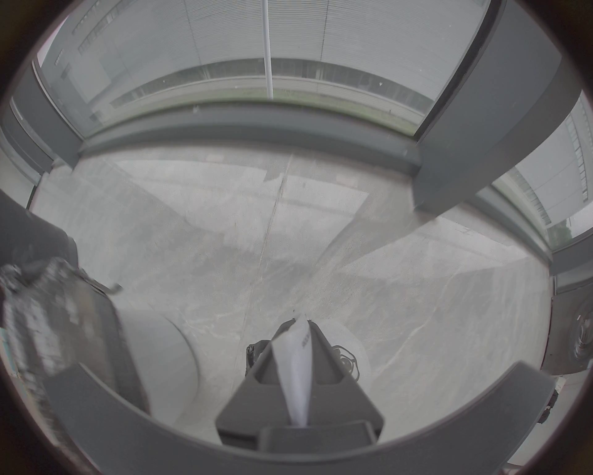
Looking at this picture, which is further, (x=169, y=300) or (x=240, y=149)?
(x=240, y=149)

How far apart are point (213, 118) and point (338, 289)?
433 mm

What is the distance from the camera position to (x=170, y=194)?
0.288m

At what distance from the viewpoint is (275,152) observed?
1.025 ft

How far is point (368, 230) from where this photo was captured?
0.906ft

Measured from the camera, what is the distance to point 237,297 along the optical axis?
0.241 meters

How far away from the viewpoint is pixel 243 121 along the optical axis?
0.915ft

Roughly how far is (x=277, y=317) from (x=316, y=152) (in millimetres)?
325

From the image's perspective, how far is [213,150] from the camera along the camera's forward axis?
0.315 metres

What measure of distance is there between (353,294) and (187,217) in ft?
1.099

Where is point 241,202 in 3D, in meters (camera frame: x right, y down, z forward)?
(-0.099, -0.065, 0.281)

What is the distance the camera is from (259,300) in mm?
241

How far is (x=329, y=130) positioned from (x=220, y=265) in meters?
0.323

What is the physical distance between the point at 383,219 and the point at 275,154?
10.05 inches

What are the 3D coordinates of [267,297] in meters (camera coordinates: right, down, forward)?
(-0.045, 0.093, 0.243)

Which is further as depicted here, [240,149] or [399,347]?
[240,149]

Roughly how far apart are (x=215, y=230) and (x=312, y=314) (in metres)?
0.217

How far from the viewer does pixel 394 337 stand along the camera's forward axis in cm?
22.5

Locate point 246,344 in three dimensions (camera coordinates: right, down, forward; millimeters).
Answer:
(-80, 170, 222)

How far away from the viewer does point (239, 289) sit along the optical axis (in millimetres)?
244
